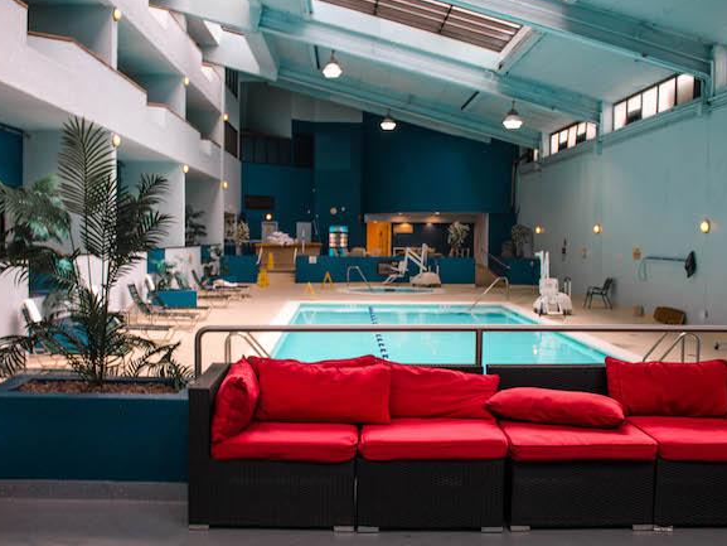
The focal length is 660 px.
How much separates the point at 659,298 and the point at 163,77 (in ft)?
41.3

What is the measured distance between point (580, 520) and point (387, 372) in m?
1.23

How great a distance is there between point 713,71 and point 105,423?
1068 cm

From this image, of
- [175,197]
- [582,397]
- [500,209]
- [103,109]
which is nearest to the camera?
[582,397]

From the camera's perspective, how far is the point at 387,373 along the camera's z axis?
12.3 feet

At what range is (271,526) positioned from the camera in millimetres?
3309

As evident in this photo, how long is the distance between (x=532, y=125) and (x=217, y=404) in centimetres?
1847

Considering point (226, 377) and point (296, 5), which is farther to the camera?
point (296, 5)

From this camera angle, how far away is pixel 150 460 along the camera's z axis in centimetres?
364

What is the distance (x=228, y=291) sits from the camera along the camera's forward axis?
15.4m

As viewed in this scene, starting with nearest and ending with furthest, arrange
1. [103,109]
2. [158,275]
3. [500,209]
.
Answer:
1. [103,109]
2. [158,275]
3. [500,209]

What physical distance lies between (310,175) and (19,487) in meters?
24.7

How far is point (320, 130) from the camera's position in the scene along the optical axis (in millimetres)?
26884

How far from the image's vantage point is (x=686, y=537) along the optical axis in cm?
331

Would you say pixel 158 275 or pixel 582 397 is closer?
pixel 582 397

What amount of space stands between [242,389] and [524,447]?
1460 millimetres

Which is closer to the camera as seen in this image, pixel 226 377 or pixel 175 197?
pixel 226 377

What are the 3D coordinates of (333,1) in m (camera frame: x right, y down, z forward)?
(-0.63, -5.60, 13.55)

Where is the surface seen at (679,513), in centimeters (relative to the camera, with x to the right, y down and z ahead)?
(160, 122, 339)

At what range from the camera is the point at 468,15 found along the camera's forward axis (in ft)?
42.2

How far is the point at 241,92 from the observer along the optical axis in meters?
27.6

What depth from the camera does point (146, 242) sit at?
4.38 m

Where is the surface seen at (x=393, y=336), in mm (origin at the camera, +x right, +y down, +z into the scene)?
(483, 1011, 10613)
